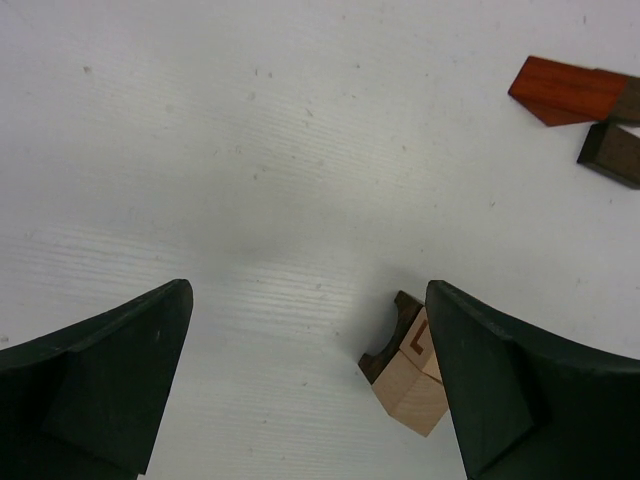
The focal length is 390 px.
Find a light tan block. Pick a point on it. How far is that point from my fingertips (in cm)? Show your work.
Where the fingertips would meet: pixel (304, 307), depth: about 14.8 cm
Light tan block: pixel (412, 397), depth: about 21.2 cm
Forward = object depth - fingertip depth = 21.2 - 14.8 = 6.4 cm
Right of the fingertips: about 5.5 cm
Down from the fingertips: about 6.0 cm
Total distance = sqrt(forward^2 + right^2 + down^2) = sqrt(6.4^2 + 5.5^2 + 6.0^2) = 10.4 cm
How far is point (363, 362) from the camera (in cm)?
26.0
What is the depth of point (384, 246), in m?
0.26
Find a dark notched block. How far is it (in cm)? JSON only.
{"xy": [610, 152], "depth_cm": 26.8}
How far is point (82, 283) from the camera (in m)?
0.22
